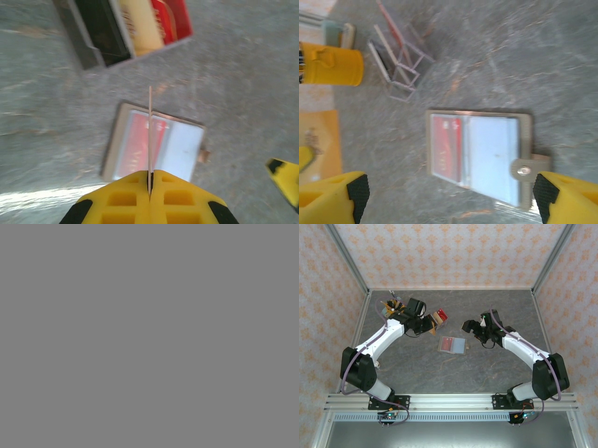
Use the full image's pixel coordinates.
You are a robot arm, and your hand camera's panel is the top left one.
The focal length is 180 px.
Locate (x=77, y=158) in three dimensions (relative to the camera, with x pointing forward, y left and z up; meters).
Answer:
(0.220, 0.083, -0.056)

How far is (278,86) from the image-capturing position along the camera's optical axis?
1.380ft

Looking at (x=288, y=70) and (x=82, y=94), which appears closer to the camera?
(x=82, y=94)

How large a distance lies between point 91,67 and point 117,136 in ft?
0.296

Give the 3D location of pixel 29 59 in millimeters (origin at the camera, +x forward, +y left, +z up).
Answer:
(185, 120, 54)

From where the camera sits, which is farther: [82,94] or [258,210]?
[258,210]

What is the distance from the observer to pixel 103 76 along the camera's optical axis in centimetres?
22.3

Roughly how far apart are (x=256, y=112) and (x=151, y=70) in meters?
0.271

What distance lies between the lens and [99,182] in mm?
236

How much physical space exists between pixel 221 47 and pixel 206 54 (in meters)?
0.037

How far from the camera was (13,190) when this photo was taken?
0.627 feet

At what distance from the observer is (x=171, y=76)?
0.272 meters

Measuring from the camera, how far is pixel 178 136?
278 millimetres

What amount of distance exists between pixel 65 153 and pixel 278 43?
471mm

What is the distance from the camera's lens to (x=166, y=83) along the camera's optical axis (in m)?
0.269

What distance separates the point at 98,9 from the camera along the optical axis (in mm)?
168

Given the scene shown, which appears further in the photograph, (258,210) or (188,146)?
(258,210)
